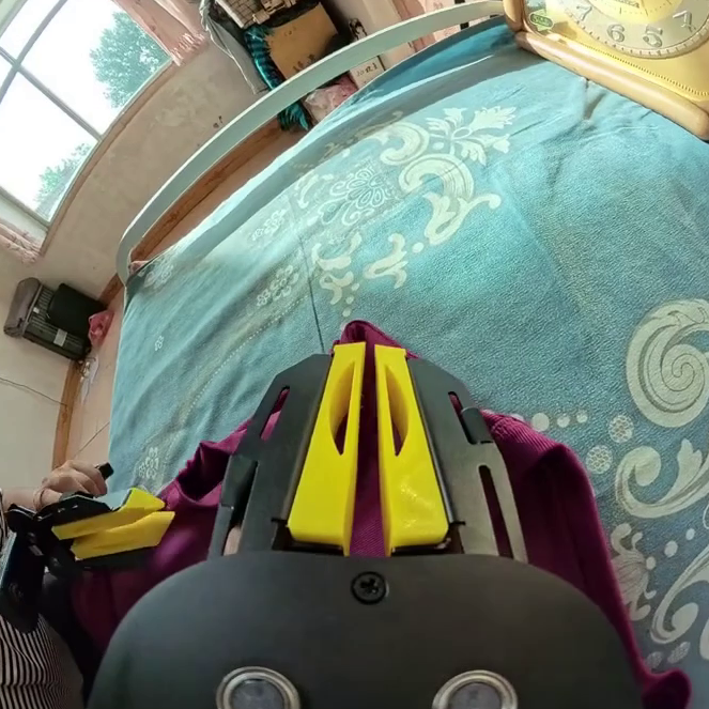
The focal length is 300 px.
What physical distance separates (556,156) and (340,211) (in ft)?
0.677

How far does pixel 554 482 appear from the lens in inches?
4.49

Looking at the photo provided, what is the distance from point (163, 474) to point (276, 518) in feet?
0.983

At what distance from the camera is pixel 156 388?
328 mm

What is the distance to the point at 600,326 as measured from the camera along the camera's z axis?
0.136 metres

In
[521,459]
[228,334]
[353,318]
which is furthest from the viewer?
[228,334]

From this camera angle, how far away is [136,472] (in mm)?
301

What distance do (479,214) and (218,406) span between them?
0.278 meters

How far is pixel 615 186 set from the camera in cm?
15.0

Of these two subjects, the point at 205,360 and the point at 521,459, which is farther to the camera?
the point at 205,360

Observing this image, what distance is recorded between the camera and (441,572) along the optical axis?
46mm

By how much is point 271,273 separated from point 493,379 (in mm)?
230

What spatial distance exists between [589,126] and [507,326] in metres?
0.228

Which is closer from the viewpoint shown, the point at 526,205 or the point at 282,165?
the point at 526,205

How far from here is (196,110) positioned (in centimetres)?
147.0

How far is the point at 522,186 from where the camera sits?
0.189m

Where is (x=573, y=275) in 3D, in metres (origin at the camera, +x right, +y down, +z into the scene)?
(0.136, -0.050, 0.153)

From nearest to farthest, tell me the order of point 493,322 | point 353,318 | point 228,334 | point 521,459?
point 521,459
point 493,322
point 353,318
point 228,334

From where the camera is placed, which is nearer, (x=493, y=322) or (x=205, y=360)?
(x=493, y=322)

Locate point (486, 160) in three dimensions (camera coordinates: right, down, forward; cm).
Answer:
(11.3, -17.0, 21.6)

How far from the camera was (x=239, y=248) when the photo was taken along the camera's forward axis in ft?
1.136

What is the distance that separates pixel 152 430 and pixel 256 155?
223.2 centimetres

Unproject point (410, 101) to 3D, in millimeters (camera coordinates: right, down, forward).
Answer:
(66, -320, 296)
